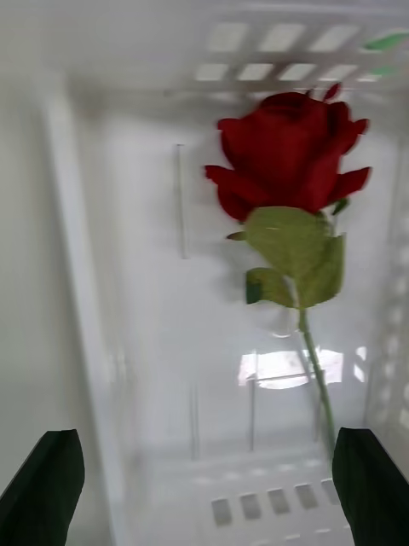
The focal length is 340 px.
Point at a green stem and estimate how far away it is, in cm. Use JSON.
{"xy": [304, 328], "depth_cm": 25.6}
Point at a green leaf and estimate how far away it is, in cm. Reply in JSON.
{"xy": [270, 285], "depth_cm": 22.0}
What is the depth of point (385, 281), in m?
0.263
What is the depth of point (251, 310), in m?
0.252
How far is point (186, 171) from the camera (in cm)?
21.5
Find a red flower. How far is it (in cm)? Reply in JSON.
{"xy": [298, 150], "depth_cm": 16.5}
